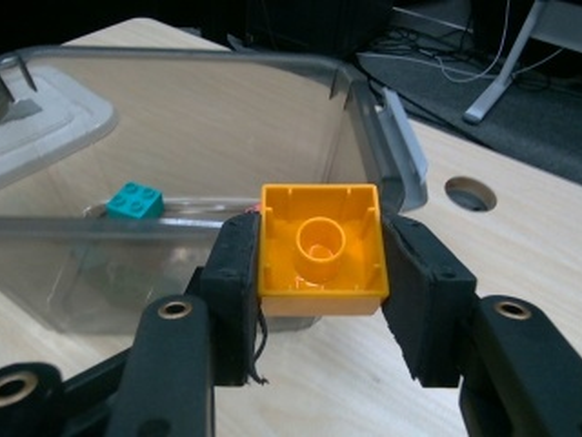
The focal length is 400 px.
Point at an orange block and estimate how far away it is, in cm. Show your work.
Location: (321, 255)
Opposite edges: (323, 184), (323, 314)
Size in pixels = 314 - 184 = 130 px
Physical size ≈ 3.6 cm
Distance from the camera = focal length × physical size / size in pixels = 400 × 3.6 / 130 = 11.1 cm
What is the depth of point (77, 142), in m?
0.298
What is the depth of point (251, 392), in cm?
24.6
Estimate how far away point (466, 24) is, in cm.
205.4
